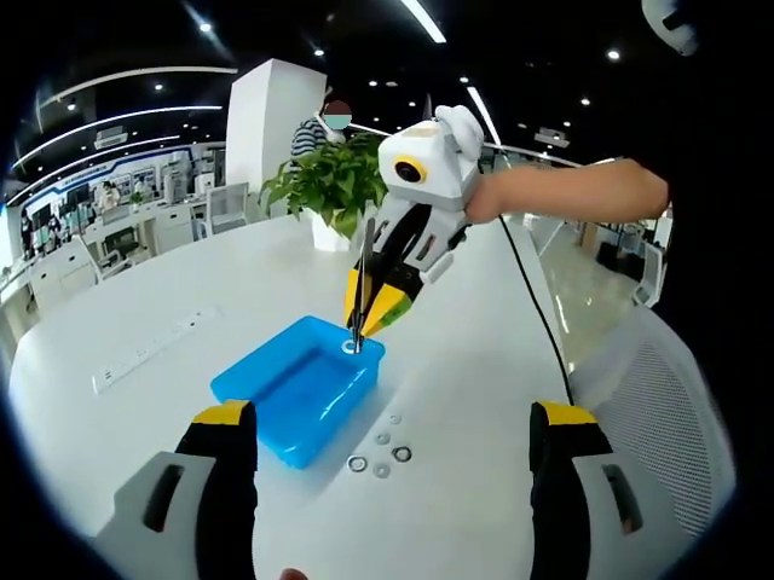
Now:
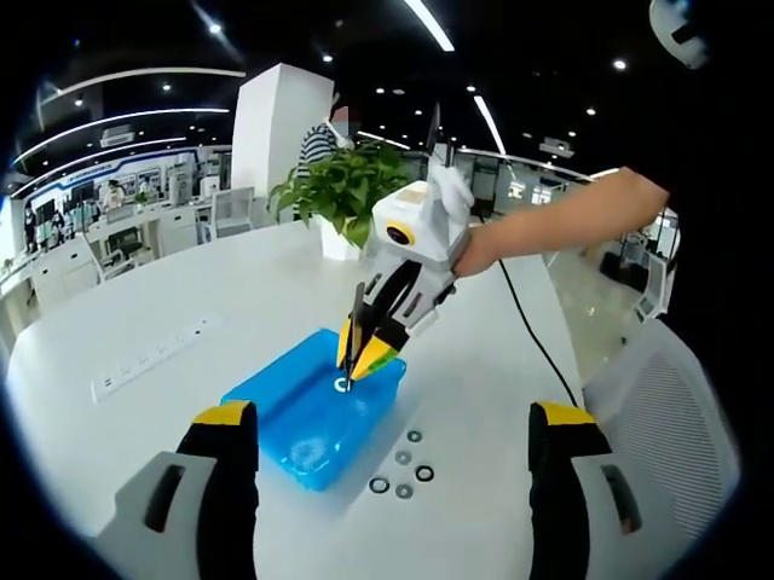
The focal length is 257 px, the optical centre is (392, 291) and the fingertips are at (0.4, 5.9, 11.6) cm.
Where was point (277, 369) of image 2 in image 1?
[266, 353]
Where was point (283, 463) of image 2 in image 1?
[268, 442]
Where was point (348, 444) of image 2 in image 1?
[328, 423]
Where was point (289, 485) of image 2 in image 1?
[274, 463]
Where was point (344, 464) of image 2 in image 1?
[324, 443]
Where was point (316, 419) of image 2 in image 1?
[301, 401]
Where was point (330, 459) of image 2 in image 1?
[311, 437]
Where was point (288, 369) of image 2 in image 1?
[276, 354]
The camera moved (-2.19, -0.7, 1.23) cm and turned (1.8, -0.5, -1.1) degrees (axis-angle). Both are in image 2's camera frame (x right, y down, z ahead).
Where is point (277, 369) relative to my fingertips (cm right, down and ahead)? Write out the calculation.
Match in image 1: (266, 353)
Lens distortion: too large to triangulate
Depth ≈ 24.9 cm
Right of the camera ≈ -12.5 cm
Down from the camera ≈ 8.5 cm
From the fingertips = (right, down, depth) − fingertips = (-12.5, 8.5, 24.9) − (0.4, 5.9, 11.6) = (-12.9, 2.6, 13.3) cm
Would closing now pinch that exact spot? no
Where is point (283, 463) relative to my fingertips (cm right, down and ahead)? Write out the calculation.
Match in image 1: (268, 442)
Lens distortion: too large to triangulate
Depth ≈ 15.3 cm
Right of the camera ≈ -8.5 cm
Down from the camera ≈ 13.4 cm
From the fingertips = (right, down, depth) − fingertips = (-8.5, 13.4, 15.3) − (0.4, 5.9, 11.6) = (-8.9, 7.5, 3.7) cm
Would closing now pinch that exact spot? no
